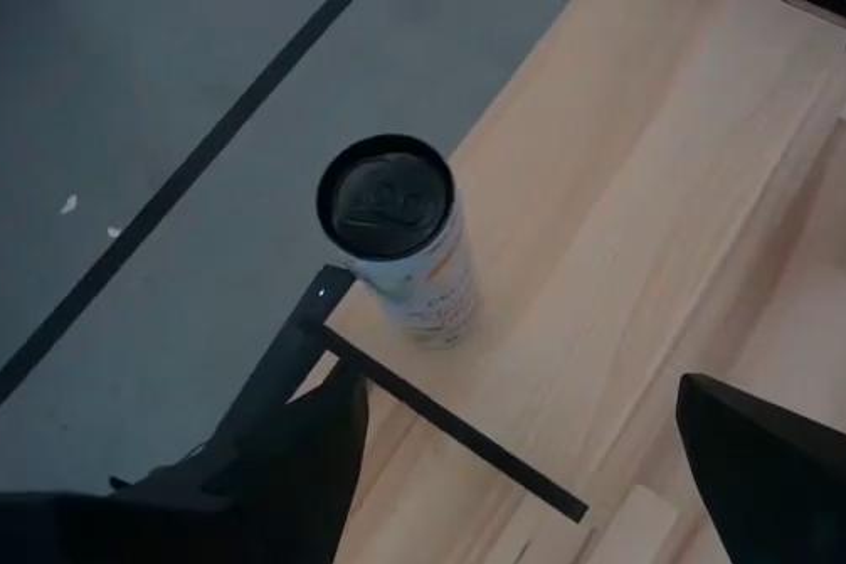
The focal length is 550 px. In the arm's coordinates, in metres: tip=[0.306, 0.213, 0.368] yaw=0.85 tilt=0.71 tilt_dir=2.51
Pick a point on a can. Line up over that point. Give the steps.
Can: pixel (401, 236)
Spot straight below the gripper: (537, 476)
Error right in the image: about -0.049 m
Error up in the image: about 0.078 m
Image right, in the arm's axes = (cos(yaw), sin(yaw)) = (cos(0.85), sin(0.85)) = (0.660, 0.751)
Image up, in the arm's axes = (-sin(yaw), cos(yaw)) = (-0.751, 0.660)
Move = error right * image right + error up * image up = -0.049 * (0.660, 0.751) + 0.078 * (-0.751, 0.660) = (-0.091, 0.015) m
Goal = tip + move = (0.306, 0.213) + (-0.091, 0.015) = (0.215, 0.228) m
Length of the move = sqrt((-0.091)^2 + 0.015^2) = 0.092 m
Lined up before the move (within 0.02 m)? 0.092 >= 0.02, so no
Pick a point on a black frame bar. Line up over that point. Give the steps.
Black frame bar: pixel (434, 413)
Spot straight below the gripper: (537, 476)
Error right in the image: about -0.061 m
Error up in the image: about 0.038 m
Image right, in the arm's axes = (cos(yaw), sin(yaw)) = (cos(0.85), sin(0.85)) = (0.660, 0.751)
Image up, in the arm's axes = (-sin(yaw), cos(yaw)) = (-0.751, 0.660)
Move = error right * image right + error up * image up = -0.061 * (0.660, 0.751) + 0.038 * (-0.751, 0.660) = (-0.069, -0.021) m
Goal = tip + move = (0.306, 0.213) + (-0.069, -0.021) = (0.237, 0.192) m
Length of the move = sqrt((-0.069)^2 + (-0.021)^2) = 0.072 m
Lined up before the move (within 0.02 m)? 0.072 >= 0.02, so no
